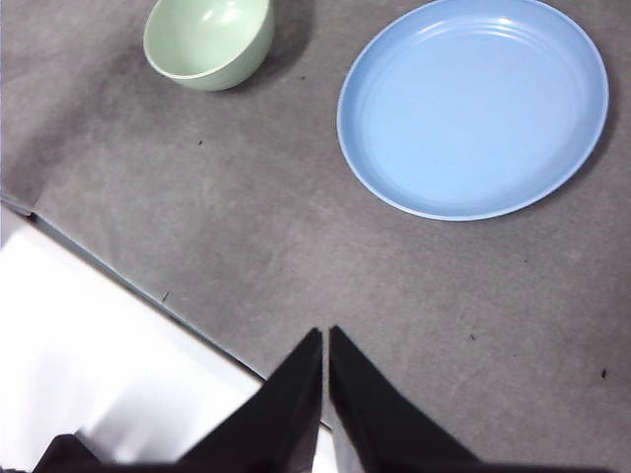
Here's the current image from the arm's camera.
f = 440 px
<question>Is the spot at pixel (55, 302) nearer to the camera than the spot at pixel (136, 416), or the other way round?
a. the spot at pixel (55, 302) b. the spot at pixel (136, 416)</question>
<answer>b</answer>
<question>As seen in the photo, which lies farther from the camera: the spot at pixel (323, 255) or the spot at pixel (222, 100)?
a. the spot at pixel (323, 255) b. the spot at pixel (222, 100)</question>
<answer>b</answer>
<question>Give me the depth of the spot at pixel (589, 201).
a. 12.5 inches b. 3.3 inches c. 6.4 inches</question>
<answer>a</answer>
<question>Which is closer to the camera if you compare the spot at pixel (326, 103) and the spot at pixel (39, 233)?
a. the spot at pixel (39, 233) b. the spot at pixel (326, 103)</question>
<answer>b</answer>
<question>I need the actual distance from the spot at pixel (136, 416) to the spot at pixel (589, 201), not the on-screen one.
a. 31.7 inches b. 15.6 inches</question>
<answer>b</answer>
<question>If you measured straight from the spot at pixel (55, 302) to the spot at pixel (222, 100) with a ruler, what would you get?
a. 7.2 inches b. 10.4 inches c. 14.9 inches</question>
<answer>b</answer>
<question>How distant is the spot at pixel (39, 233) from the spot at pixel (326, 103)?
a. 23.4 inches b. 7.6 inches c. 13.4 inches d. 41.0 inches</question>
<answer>c</answer>
